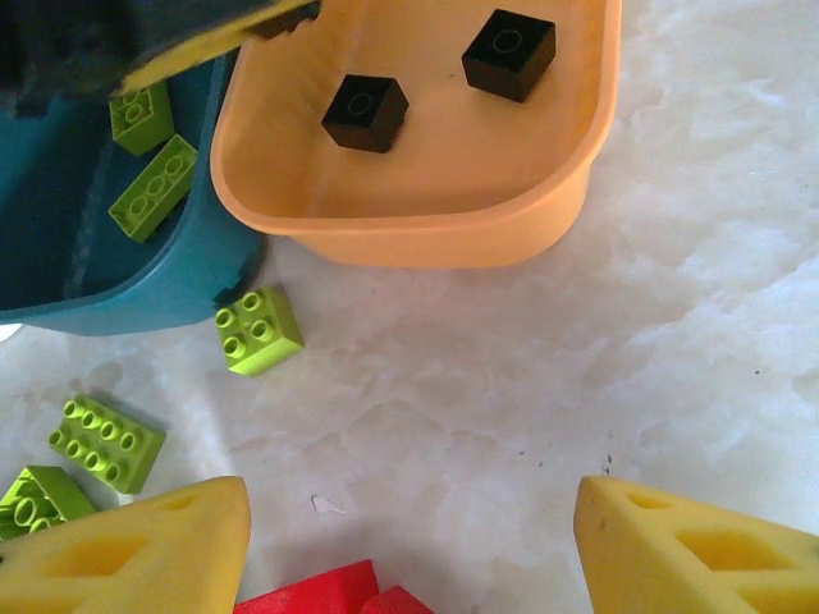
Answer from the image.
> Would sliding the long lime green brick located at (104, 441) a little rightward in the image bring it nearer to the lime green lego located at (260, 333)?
yes
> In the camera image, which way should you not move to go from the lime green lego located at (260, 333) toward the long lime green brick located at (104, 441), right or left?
right
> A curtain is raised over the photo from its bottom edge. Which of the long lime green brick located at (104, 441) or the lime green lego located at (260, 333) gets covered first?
the long lime green brick
